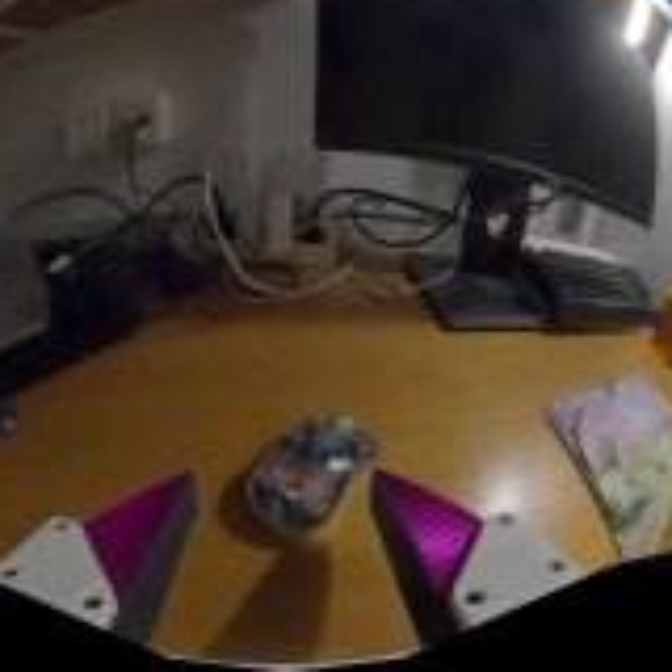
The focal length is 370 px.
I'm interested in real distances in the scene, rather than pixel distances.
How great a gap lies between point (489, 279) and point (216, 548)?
489mm

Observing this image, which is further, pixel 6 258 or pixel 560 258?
pixel 560 258

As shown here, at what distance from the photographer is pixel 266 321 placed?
1.278ft

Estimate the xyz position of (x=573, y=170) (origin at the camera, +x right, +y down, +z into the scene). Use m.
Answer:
(0.298, -0.198, 0.338)

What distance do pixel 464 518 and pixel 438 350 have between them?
0.281 meters

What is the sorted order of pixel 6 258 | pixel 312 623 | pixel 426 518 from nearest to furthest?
1. pixel 426 518
2. pixel 312 623
3. pixel 6 258

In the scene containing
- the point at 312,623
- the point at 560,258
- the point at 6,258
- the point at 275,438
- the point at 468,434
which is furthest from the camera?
the point at 560,258

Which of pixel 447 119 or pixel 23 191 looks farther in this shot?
pixel 23 191

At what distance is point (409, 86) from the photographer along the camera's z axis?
0.275m

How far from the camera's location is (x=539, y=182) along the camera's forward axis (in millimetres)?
344

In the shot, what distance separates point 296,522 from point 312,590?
43 mm

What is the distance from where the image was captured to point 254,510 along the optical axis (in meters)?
0.213

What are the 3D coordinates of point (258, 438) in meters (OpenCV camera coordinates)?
(-0.056, 0.077, 0.261)

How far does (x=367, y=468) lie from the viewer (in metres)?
0.251

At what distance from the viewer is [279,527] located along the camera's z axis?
0.191 metres

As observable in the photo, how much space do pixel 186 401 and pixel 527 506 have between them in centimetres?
28.5

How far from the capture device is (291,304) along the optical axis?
42.3 cm

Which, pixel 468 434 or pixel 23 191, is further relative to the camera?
pixel 23 191

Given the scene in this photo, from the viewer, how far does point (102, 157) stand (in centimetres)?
45.4

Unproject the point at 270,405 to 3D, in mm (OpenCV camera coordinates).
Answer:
(-52, 56, 291)

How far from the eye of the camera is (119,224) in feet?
1.712

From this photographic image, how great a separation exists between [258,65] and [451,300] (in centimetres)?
42.8

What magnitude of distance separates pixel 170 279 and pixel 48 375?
0.198 meters
